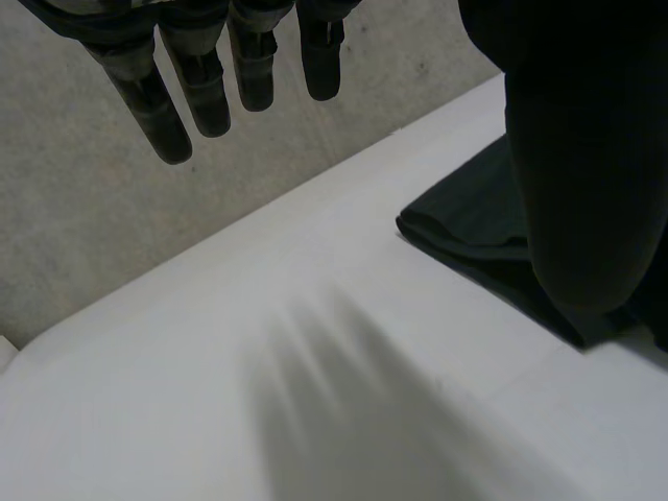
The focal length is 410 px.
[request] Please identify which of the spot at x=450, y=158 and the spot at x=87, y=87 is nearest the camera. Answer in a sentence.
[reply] Between the spot at x=87, y=87 and the spot at x=450, y=158, the nearer to the camera turns out to be the spot at x=450, y=158.
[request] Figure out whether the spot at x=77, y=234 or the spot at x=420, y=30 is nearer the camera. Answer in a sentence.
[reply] Between the spot at x=420, y=30 and the spot at x=77, y=234, the one closer to the camera is the spot at x=77, y=234.
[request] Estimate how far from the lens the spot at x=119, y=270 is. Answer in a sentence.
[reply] Seen from the camera, the spot at x=119, y=270 lies at a depth of 0.631 m.
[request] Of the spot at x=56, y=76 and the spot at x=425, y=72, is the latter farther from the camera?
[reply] Yes.
